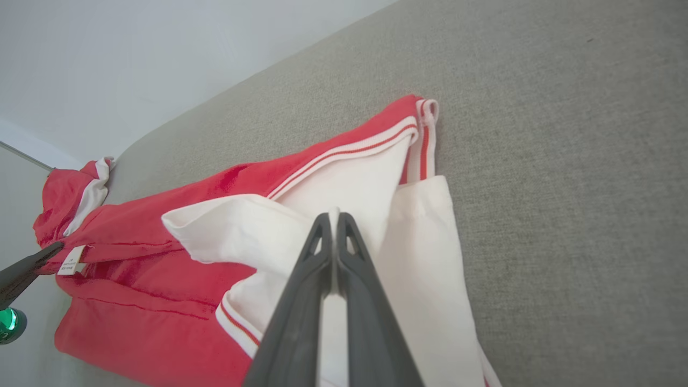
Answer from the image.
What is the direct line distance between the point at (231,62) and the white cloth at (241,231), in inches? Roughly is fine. about 21 inches
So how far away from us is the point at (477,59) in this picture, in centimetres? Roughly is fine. about 17 centimetres
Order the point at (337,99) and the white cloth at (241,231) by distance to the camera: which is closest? the white cloth at (241,231)
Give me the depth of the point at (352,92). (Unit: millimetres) about 217 millimetres
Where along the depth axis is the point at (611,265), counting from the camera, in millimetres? about 93 millimetres
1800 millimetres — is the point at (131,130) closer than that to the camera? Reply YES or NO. YES
